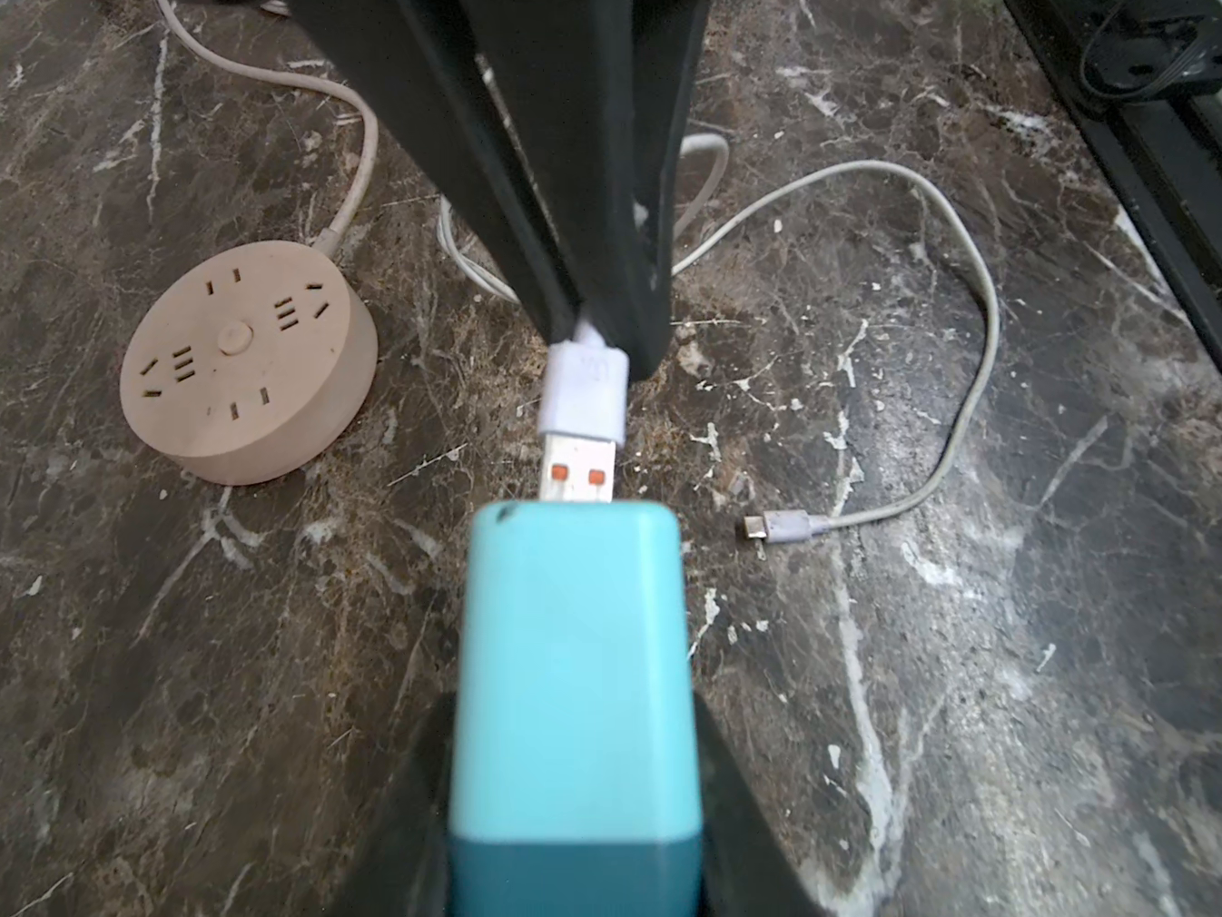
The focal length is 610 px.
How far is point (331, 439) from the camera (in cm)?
25.7
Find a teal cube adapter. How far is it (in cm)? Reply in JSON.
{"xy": [576, 661], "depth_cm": 6.6}
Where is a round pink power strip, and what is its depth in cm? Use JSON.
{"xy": [250, 363], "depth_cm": 24.9}
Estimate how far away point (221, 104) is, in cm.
38.8
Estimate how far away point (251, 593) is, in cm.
23.5
